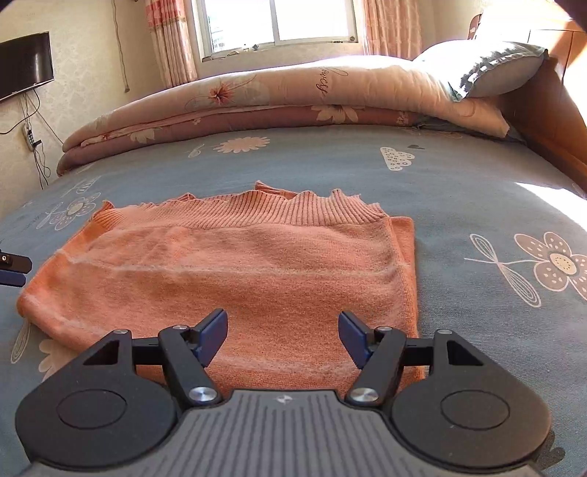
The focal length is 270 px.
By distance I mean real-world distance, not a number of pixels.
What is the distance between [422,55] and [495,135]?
556mm

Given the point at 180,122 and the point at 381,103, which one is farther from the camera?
the point at 180,122

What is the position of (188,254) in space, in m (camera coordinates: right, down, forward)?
(-0.105, 0.001, 0.287)

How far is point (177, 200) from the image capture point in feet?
1.347

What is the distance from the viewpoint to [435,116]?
0.634 meters

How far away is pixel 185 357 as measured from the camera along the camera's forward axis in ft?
0.243

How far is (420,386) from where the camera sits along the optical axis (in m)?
0.058

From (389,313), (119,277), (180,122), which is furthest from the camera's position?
(180,122)

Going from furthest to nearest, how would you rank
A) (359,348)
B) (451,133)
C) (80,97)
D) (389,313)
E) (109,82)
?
(109,82)
(80,97)
(451,133)
(389,313)
(359,348)

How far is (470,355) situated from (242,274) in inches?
7.81

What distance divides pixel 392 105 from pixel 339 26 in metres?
1.819

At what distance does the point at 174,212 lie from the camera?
386 mm

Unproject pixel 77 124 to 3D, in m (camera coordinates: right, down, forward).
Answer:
(-1.597, -0.989, 1.485)

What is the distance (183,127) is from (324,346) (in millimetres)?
927

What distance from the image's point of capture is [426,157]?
482mm

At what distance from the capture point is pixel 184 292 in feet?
0.782

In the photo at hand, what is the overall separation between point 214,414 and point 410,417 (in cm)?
4.4

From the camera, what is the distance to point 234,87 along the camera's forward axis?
0.735 metres

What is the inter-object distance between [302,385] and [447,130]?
82.3 cm

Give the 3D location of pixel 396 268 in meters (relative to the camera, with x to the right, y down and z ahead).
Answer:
(0.092, 0.013, 0.214)

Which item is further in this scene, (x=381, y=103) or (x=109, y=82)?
(x=109, y=82)

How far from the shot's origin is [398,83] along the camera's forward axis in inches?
24.12

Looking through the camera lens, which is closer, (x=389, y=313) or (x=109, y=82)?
(x=389, y=313)
